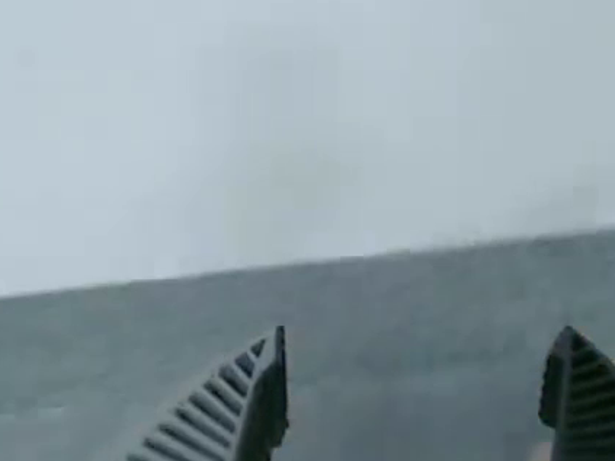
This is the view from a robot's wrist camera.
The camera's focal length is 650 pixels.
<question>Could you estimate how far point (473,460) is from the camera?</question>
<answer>0.376 metres.</answer>
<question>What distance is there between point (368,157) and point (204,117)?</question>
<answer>0.111 metres.</answer>
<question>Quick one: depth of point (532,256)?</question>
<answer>0.500 metres.</answer>
